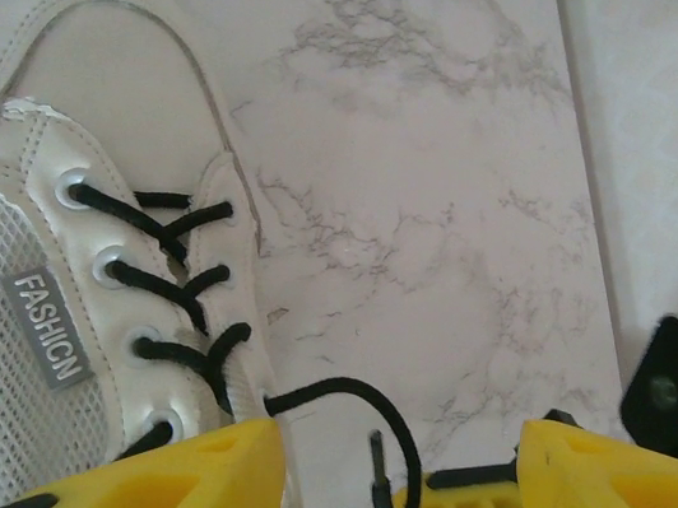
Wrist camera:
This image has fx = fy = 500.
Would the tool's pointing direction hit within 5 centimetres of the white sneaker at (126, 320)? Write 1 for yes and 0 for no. 0
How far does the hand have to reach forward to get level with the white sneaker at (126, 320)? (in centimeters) For the fingertips to be even with the white sneaker at (126, 320), the arm must advance 2.4 centimetres.
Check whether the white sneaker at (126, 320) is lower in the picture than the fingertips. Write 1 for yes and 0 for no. 0.
